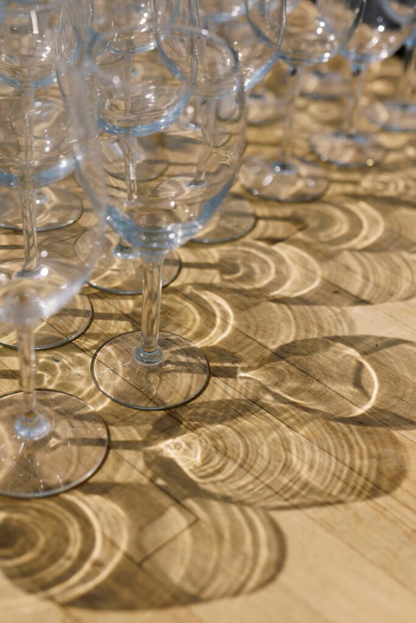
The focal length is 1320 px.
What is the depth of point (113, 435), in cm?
69.4
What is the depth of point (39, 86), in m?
0.73
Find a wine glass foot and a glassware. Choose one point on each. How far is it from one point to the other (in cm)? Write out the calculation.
Wine glass foot: pixel (150, 377), depth ≈ 72.9 cm
Glassware: pixel (173, 193), depth ≈ 67.7 cm
Offset across the image ≈ 9.8 cm
Depth offset = 72.9 - 67.7 = 5.2 cm
Straight-line distance = √(offset across the image² + depth offset²) = √(9.8² + 5.2²) = 11.1 cm
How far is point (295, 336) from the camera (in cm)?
77.0
